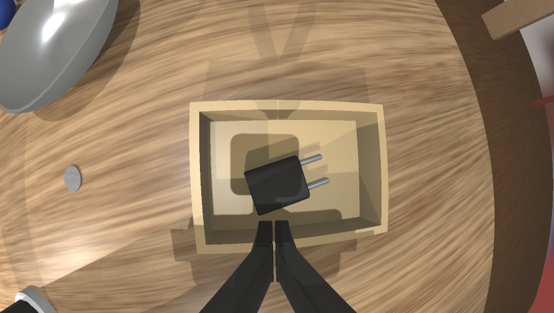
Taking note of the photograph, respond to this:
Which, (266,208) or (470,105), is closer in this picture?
(266,208)

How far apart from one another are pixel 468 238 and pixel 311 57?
0.993 feet

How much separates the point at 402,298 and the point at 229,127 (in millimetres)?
253

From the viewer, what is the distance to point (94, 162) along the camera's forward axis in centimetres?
14.7

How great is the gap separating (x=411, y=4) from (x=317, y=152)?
0.817ft

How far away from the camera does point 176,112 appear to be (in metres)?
0.16

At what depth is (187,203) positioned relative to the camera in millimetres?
160

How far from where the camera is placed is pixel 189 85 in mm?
164

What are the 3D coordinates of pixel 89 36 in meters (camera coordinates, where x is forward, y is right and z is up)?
(0.099, -0.128, 0.082)

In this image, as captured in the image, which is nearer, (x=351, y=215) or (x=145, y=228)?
(x=145, y=228)

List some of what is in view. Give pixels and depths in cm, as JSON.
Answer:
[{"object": "tray", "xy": [277, 137], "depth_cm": 17.1}, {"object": "coin", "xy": [72, 178], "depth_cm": 14.0}, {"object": "charger", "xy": [280, 183], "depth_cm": 15.4}, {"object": "bowl", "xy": [53, 51], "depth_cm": 13.5}]

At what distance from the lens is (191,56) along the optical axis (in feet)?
0.54

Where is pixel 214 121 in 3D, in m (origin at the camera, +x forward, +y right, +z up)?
(0.163, -0.047, 0.026)

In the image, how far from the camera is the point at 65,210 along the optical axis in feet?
0.46

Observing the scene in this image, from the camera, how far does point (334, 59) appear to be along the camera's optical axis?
7.30 inches

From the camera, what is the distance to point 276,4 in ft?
0.59

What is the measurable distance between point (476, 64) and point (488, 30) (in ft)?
2.57

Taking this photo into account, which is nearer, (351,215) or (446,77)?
(351,215)
